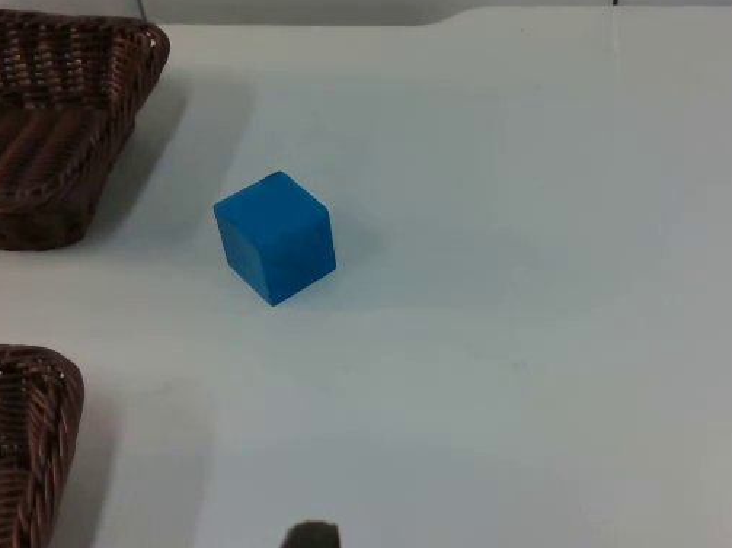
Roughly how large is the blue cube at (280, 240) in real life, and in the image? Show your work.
Actual span ≈ 6.8 cm
Opposite edges: (249, 186), (308, 287)
Apparent span = √((308 − 249)² + (287 − 186)²) = 117 px
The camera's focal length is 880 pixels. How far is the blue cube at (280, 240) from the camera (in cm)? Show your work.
Distance from the camera = focal length × actual span ÷ apparent span = 880 × 6.8 ÷ 117 = 51.1 cm
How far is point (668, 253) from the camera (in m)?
0.536
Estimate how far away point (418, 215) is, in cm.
57.1
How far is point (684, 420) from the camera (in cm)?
45.8
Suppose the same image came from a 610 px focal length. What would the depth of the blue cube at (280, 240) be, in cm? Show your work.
Distance from the camera = focal length × actual span ÷ apparent span = 610 × 6.8 ÷ 117 = 35.5 cm
